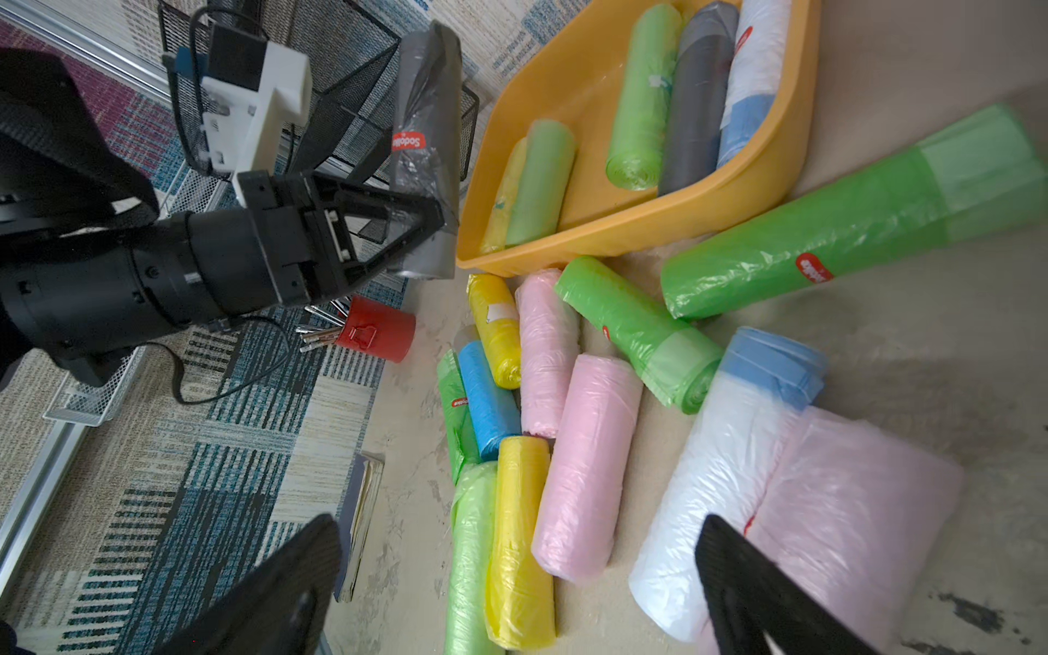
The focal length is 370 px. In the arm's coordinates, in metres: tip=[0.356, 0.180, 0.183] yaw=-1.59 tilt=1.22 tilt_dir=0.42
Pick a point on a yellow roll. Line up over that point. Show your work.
Yellow roll: at (518, 599)
Spot straight below the gripper: (774, 553)
Error right in the picture ≈ -0.159 m
Error up in the picture ≈ -0.024 m
Picture right, in the arm's axes = (cos(yaw), sin(yaw)) = (cos(-1.59), sin(-1.59)) = (-0.019, -1.000)
Picture up, in the arm's axes = (-sin(yaw), cos(yaw)) = (1.000, -0.019)
Move = error right * picture right + error up * picture up = -0.159 * (-0.019, -1.000) + (-0.024) * (1.000, -0.019) = (-0.021, 0.159) m
Target = tip + move = (0.356, 0.180) + (-0.021, 0.159) = (0.335, 0.339) m
Length of the move = sqrt((-0.021)^2 + 0.159^2) = 0.160 m
Lined up to begin with (within 0.02 m)? 0.160 >= 0.02, so no
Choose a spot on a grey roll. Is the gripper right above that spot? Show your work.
Grey roll: at (427, 119)
Spot straight below the gripper: (774, 553)
Error right in the picture ≈ -0.066 m
Error up in the picture ≈ 0.232 m
Picture right, in the arm's axes = (cos(yaw), sin(yaw)) = (cos(-1.59), sin(-1.59)) = (-0.019, -1.000)
Picture up, in the arm's axes = (-sin(yaw), cos(yaw)) = (1.000, -0.019)
Move = error right * picture right + error up * picture up = -0.066 * (-0.019, -1.000) + 0.232 * (1.000, -0.019) = (0.233, 0.062) m
Target = tip + move = (0.356, 0.180) + (0.233, 0.062) = (0.589, 0.242) m
Length of the move = sqrt(0.233^2 + 0.062^2) = 0.241 m
Lined up (within 0.02 m)? 0.241 >= 0.02, so no
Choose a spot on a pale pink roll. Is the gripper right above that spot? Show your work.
Pale pink roll: at (547, 317)
Spot straight below the gripper: (774, 553)
Error right in the picture ≈ -0.109 m
Error up in the picture ≈ 0.168 m
Picture right, in the arm's axes = (cos(yaw), sin(yaw)) = (cos(-1.59), sin(-1.59)) = (-0.019, -1.000)
Picture up, in the arm's axes = (-sin(yaw), cos(yaw)) = (1.000, -0.019)
Move = error right * picture right + error up * picture up = -0.109 * (-0.019, -1.000) + 0.168 * (1.000, -0.019) = (0.170, 0.106) m
Target = tip + move = (0.356, 0.180) + (0.170, 0.106) = (0.526, 0.286) m
Length of the move = sqrt(0.170^2 + 0.106^2) = 0.200 m
Lined up (within 0.02 m)? 0.200 >= 0.02, so no
